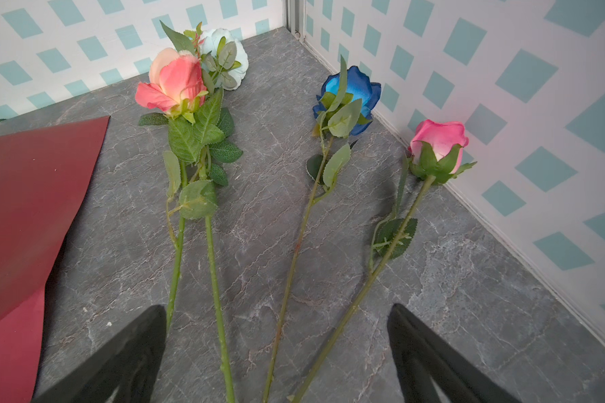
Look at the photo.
If the broad serrated leaf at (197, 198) slid a bit leftward in the camera's view, would the room between it and the gripper become smaller or larger?
Answer:
larger
If the gripper must move toward the broad serrated leaf, should it shift right or left in this view?
Answer:
left
